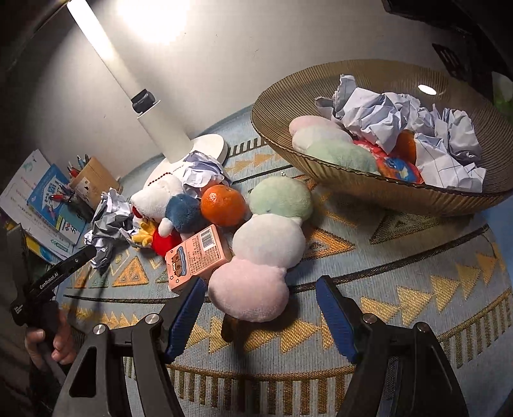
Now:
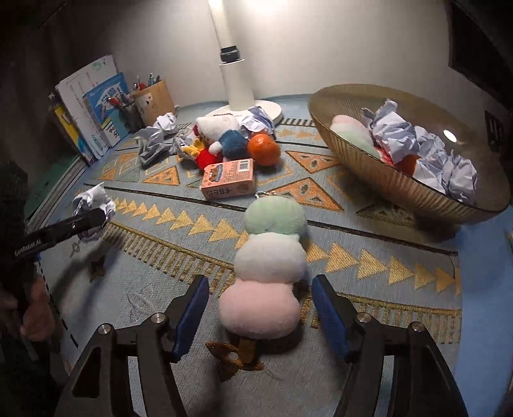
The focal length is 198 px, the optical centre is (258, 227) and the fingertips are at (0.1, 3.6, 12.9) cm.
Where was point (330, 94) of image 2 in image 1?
[271, 97]
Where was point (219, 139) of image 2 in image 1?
[165, 214]
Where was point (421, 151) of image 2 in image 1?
[407, 122]
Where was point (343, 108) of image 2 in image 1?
[292, 108]
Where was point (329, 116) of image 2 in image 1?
[283, 125]
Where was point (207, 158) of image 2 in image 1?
[163, 243]
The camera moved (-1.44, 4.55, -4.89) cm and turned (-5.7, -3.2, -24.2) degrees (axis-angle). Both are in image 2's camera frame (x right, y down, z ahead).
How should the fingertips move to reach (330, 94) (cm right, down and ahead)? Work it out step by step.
Same point in image 1: (271, 97)
Lens distortion: too large to triangulate
Depth ≈ 21.3 cm
Right of the camera ≈ 9.9 cm
Down from the camera ≈ -18.2 cm
Offset = (right, down, depth) - fingertips = (9.9, -18.2, 21.3) - (0.1, 3.6, 12.9) = (9.8, -21.8, 8.4) cm
Between the fingers? no
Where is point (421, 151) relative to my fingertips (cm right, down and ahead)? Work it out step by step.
Same point in image 1: (407, 122)
Lens distortion: significant, but it mostly cancels in the depth
Without the rotation = (407, 122) rotated by (5.7, 3.2, 24.2) degrees = (470, 171)
Disparity in x = 470 - 421 = 49 px
Pixels from centre = 470 - 258 = 212 px
Depth = (focal length * move right - pixels from centre * move ahead) / disparity = (198 * (-1.44) - 212 * (-4.89)) / 49 = (-285.12 - (-1036.68)) / 49 = 751.56 / 49 = 15.3 cm
Right of the camera ≈ 18.2 cm
Down from the camera ≈ -8.5 cm
Offset = (right, down, depth) - fingertips = (18.2, -8.5, 15.3) - (0.1, 3.6, 12.9) = (18.1, -12.1, 2.4) cm
Between the fingers? no
